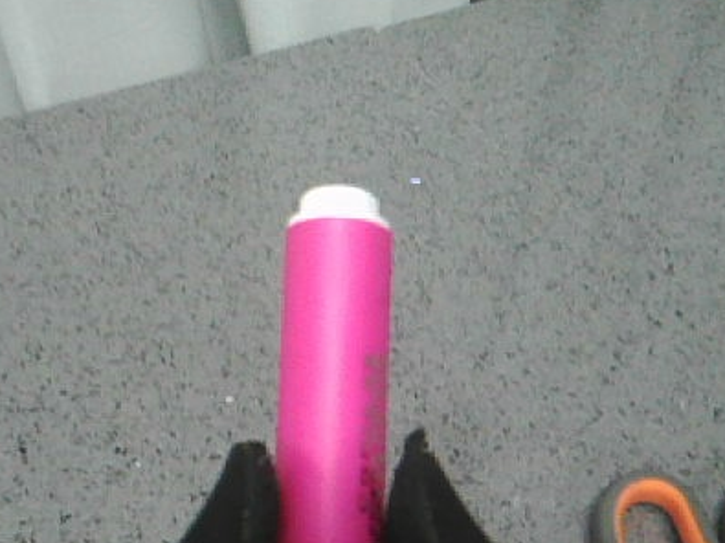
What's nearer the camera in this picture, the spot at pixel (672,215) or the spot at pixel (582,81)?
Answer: Going with the spot at pixel (672,215).
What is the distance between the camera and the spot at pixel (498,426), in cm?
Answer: About 29.2 cm from the camera.
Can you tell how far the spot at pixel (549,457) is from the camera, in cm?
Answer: 28.4 cm.
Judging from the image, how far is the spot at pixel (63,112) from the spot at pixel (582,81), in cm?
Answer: I'd say 24.5 cm.
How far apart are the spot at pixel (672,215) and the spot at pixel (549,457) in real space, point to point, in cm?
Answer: Best guess: 13.3 cm.
